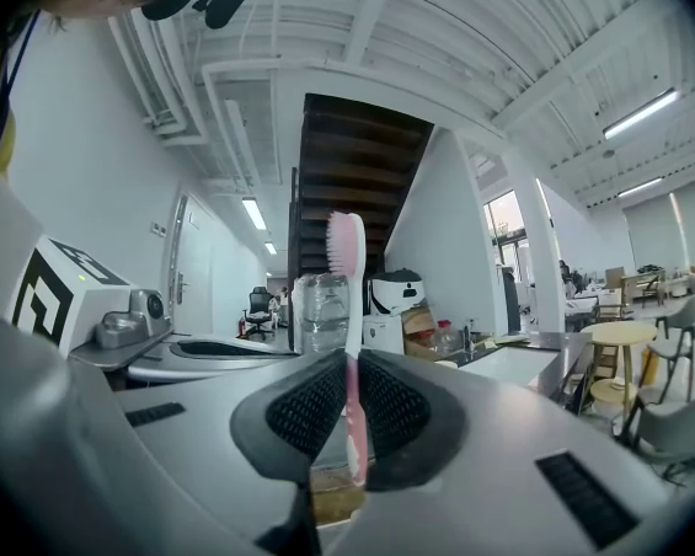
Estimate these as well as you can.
distance from camera to the spot at 192,167?
(a) 1.63 meters (b) 0.82 meters
Answer: (a) 1.63 meters
What's the distance from my viewpoint to the spot at 180,284?
(a) 2.45 meters (b) 1.68 meters
Answer: (b) 1.68 meters
distance from camera to the spot at 418,226?
(a) 2.05 meters (b) 1.10 meters
Answer: (a) 2.05 meters
Of the spot at 463,176 and the spot at 242,297, is the latter farther from the camera?
(a) Yes (b) No
Answer: (a) Yes
How far does the spot at 402,319 lie from the point of view of this shot?
(a) 1.50 meters (b) 0.63 meters (c) 0.97 meters
Answer: (a) 1.50 meters
For this image, determine the depth of the spot at 439,230.
(a) 0.86 meters (b) 1.73 meters
Answer: (b) 1.73 meters
